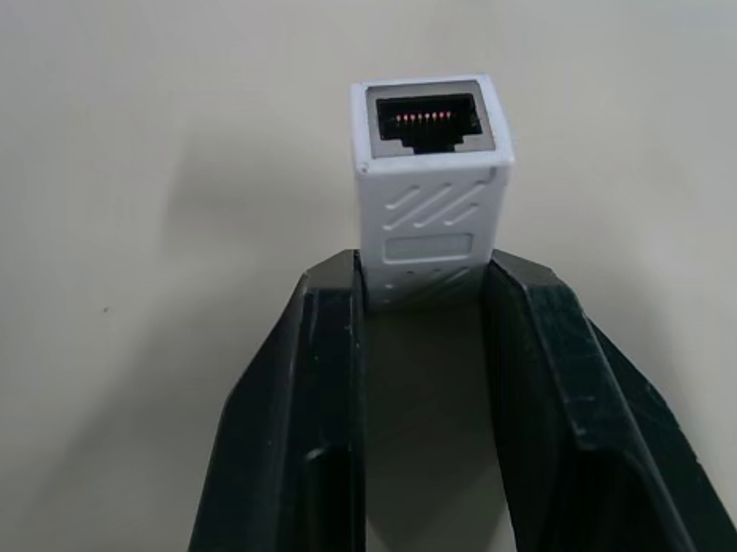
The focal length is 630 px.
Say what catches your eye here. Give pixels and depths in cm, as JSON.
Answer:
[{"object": "white coupler", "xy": [431, 197], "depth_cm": 8.1}]

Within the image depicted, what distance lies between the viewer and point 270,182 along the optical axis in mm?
114

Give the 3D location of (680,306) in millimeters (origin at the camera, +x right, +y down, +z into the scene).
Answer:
(53, 5, 105)

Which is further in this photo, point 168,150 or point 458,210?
point 168,150

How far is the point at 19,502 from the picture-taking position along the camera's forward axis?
8.7cm

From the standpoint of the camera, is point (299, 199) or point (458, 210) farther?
point (299, 199)

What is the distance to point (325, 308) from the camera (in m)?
0.078

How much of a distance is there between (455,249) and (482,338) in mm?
17

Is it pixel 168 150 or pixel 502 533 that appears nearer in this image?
pixel 502 533

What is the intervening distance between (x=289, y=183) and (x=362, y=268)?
0.105 feet

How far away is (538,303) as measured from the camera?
0.250 feet

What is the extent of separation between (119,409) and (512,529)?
5.9 cm

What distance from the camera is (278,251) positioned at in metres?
0.107

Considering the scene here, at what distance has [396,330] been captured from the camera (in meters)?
0.099

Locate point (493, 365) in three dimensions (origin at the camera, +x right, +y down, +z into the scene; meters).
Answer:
(0.018, 0.013, 0.089)

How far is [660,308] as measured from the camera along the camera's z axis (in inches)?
4.12

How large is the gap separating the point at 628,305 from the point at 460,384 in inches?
1.31

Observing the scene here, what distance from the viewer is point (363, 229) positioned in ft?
0.277
